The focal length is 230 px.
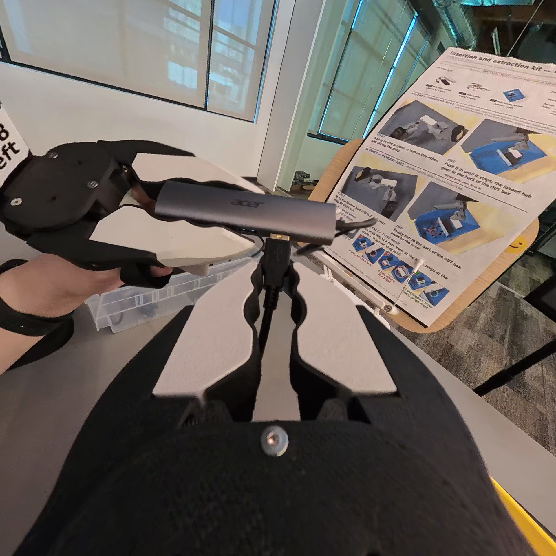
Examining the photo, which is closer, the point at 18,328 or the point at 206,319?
the point at 206,319

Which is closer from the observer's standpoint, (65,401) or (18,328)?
(18,328)

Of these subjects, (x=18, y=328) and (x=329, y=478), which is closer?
(x=329, y=478)

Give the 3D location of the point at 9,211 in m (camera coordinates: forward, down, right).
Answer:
(0.135, -0.038, -0.155)

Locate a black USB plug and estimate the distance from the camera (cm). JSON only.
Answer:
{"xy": [274, 259], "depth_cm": 13.5}

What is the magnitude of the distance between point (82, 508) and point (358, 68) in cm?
525.6

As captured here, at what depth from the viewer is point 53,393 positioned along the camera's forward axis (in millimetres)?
289

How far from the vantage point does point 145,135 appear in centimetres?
238.4

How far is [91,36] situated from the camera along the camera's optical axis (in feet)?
6.01

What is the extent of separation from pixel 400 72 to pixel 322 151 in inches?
87.43

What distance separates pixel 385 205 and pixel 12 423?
58.4 cm

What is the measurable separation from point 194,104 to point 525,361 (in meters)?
3.29

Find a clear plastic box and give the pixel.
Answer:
(156, 296)

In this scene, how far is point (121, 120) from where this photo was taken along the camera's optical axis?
7.194 ft

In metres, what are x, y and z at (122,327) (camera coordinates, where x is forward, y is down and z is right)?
(0.371, 0.078, -0.247)

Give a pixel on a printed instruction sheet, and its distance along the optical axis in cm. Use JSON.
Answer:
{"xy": [436, 180], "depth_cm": 37.3}

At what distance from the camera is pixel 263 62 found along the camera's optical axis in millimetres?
2772

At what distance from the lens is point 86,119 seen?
2.03m

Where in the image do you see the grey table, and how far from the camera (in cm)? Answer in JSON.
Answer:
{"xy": [75, 376], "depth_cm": 30.9}

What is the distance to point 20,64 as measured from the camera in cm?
169.2

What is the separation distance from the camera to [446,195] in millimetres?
364
